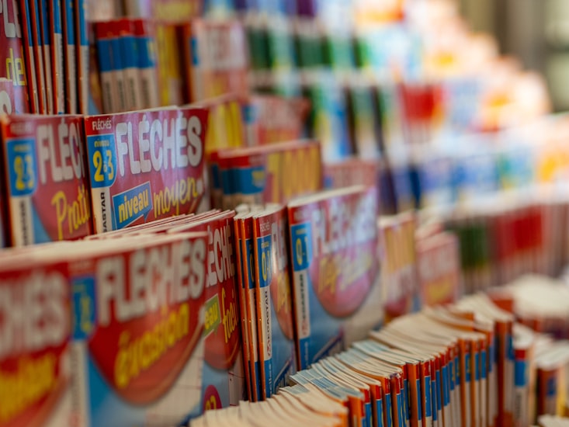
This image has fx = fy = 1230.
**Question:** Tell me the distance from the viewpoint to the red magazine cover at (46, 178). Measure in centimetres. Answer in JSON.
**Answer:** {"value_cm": 91.4}

